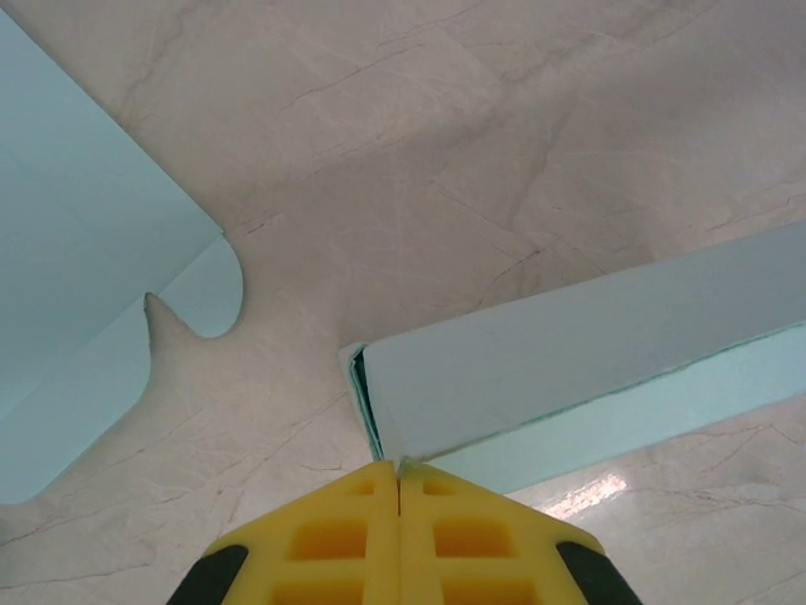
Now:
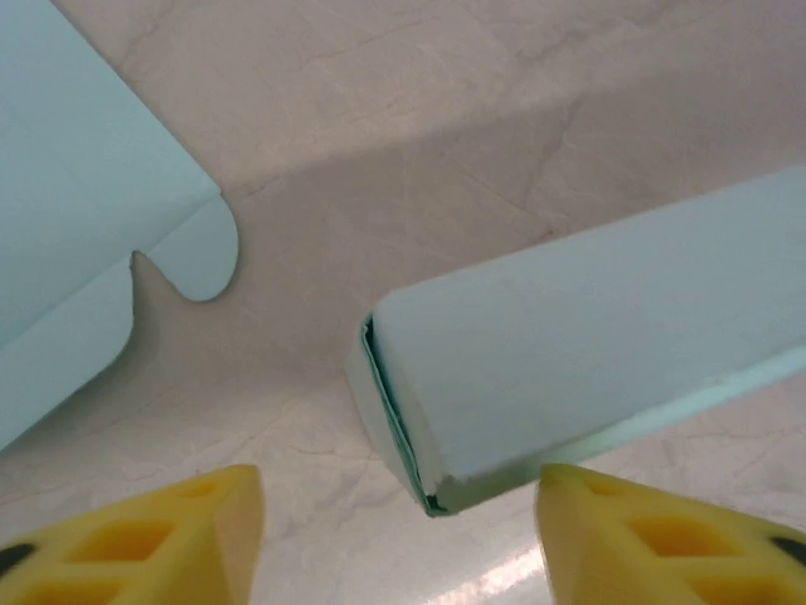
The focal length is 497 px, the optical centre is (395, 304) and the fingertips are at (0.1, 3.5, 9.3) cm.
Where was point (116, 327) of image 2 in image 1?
[137, 368]
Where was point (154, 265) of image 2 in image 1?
[166, 305]
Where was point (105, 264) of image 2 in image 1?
[120, 306]
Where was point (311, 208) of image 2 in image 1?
[309, 242]
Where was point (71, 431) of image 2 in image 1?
[102, 461]
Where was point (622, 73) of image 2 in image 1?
[604, 90]
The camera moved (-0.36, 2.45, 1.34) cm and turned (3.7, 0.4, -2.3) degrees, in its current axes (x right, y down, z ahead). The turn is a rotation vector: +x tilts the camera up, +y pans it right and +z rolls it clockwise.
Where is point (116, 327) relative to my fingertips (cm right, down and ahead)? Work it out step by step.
Same point in image 1: (137, 368)
Lens distortion: small
Corrected for the turn = (137, 368) rotated by (-3.7, -0.4, 2.3) degrees = (127, 391)
Shift in y = 391 - 327 = 64 px
Pixels from centre = 391 - 304 = 87 px
Depth = (focal length · move down - pixels from centre · move ahead) / shift = (497 · 2.45 - 87 · 1.34) / 64 = (1217.65 - 116.58) / 64 = 1101.07 / 64 = 17.2 cm
Right of the camera = (x - centre x) · depth / focal length = (116 - 395) · 17.2 / 497 = -9.7 cm
Down from the camera = (y - centre y) · depth / focal length = (327 - 304) · 17.2 / 497 = 0.8 cm
Offset = (right, down, depth) - fingertips = (-9.7, 0.8, 17.2) - (0.1, 3.5, 9.3) = (-9.8, -2.7, 7.9) cm
If I closed now, would that point be between the fingertips? no
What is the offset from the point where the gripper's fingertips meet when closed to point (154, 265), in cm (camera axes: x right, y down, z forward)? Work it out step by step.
Same point in image 1: (166, 305)
Lens distortion: small
Corrected for the turn = (166, 305) rotated by (-3.7, -0.4, 2.3) degrees = (161, 328)
Shift in y = 328 - 265 = 63 px
Pixels from centre = 328 - 304 = 24 px
Depth = (focal length · move down - pixels from centre · move ahead) / shift = (497 · 2.45 - 24 · 1.34) / 63 = (1217.65 - 32.16) / 63 = 1185.49 / 63 = 18.8 cm
Right of the camera = (x - centre x) · depth / focal length = (154 - 395) · 18.8 / 497 = -9.1 cm
Down from the camera = (y - centre y) · depth / focal length = (265 - 304) · 18.8 / 497 = -1.5 cm
Offset = (right, down, depth) - fingertips = (-9.1, -1.5, 18.8) - (0.1, 3.5, 9.3) = (-9.2, -5.0, 9.5) cm
If I closed now, would that point be between the fingertips? no
